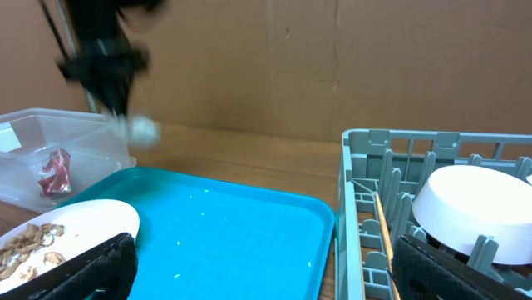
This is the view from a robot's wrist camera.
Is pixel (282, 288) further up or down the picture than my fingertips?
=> down
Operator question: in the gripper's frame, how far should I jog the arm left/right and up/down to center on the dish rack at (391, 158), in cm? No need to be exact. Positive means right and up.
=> [18, -10]
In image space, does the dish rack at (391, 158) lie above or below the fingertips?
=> above
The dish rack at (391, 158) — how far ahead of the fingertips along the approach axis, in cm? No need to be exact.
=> 28
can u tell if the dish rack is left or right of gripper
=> right
